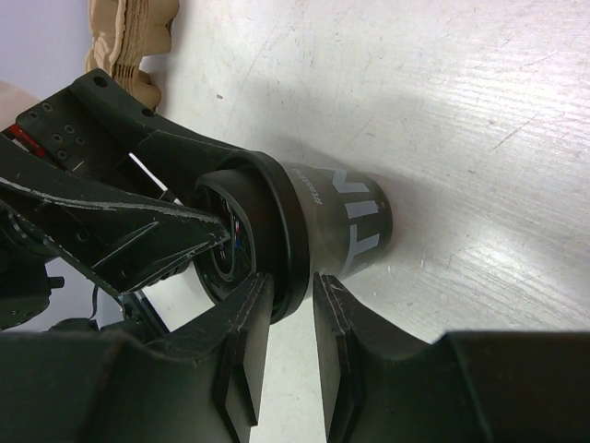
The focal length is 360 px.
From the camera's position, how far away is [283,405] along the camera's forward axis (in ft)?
1.105

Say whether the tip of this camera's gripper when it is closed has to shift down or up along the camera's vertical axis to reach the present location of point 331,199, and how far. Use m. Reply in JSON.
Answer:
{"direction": "up", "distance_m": 0.029}

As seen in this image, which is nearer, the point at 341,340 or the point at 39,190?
the point at 341,340

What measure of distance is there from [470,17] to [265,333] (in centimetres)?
17.9

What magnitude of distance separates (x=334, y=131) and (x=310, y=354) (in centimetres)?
18.0

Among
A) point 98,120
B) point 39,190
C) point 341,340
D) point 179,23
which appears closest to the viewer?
point 341,340

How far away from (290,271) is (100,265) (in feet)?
0.335

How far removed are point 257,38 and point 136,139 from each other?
0.150 meters

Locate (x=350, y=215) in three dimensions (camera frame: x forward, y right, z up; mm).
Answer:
(193, 31, 3)

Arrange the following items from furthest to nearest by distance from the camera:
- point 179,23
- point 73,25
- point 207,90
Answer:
point 73,25
point 179,23
point 207,90

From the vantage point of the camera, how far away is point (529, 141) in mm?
166

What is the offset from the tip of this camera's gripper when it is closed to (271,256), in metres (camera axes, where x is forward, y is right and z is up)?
(0.005, -0.006, 0.004)

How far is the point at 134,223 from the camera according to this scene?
0.176 metres

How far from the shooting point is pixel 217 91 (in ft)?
1.176

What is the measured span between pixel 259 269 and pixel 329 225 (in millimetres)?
45

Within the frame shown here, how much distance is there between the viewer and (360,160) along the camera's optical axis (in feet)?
0.782

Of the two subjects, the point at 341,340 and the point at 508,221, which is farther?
the point at 508,221

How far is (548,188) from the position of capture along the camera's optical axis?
162mm

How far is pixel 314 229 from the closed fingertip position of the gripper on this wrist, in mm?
28

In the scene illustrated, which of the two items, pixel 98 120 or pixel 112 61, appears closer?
pixel 98 120

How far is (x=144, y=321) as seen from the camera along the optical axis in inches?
22.65

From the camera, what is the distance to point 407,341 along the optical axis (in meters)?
0.075

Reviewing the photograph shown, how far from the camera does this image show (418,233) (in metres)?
0.214

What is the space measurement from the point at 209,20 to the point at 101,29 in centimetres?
15.6

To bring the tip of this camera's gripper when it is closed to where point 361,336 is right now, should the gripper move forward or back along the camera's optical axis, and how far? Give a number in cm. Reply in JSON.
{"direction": "back", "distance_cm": 7.2}

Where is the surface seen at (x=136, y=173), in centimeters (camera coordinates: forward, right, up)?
(23.6, -10.2, 3.1)

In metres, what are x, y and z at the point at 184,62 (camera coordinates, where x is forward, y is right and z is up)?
(0.400, -0.120, 0.175)
